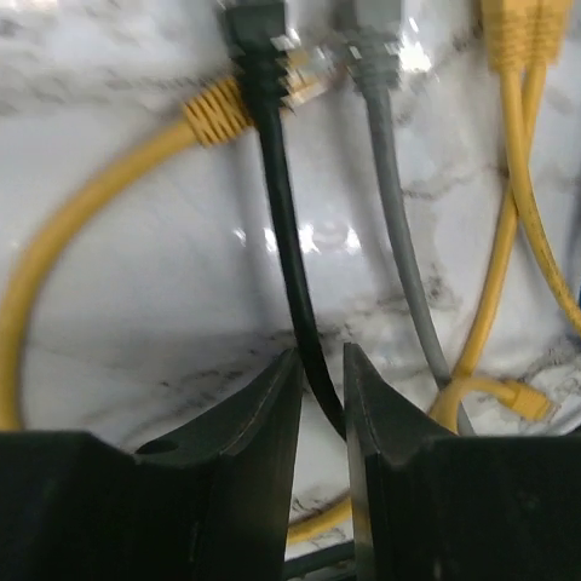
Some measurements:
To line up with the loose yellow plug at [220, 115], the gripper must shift left.
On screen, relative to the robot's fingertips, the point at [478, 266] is higher.
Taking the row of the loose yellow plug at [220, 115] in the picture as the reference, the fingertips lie below it.
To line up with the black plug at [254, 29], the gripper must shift left.
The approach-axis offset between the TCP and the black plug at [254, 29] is 1 inch.
